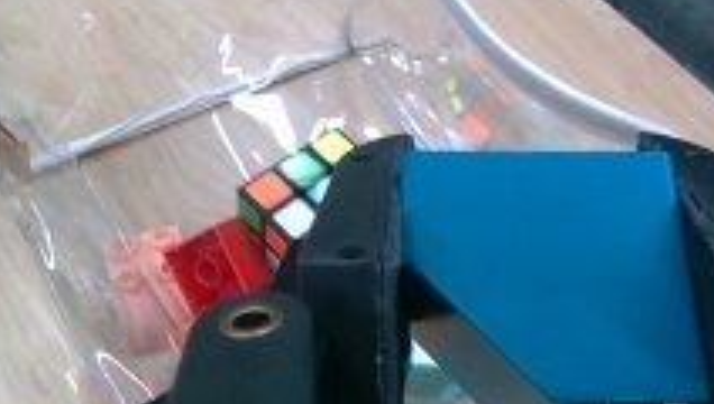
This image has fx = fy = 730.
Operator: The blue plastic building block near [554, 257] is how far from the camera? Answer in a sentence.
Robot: I'd say 3.3 inches.
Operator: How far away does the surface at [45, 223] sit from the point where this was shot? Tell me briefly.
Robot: About 14.3 inches.
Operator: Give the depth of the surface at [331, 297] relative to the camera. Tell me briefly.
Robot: Somewhere near 2.8 inches.
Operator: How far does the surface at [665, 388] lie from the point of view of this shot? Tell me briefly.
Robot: Estimated at 2.9 inches.
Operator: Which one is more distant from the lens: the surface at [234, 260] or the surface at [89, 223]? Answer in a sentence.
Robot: The more distant is the surface at [89, 223].
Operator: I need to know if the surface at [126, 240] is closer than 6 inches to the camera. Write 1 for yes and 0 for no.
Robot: 0
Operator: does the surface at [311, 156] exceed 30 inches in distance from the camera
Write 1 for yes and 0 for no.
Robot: 0
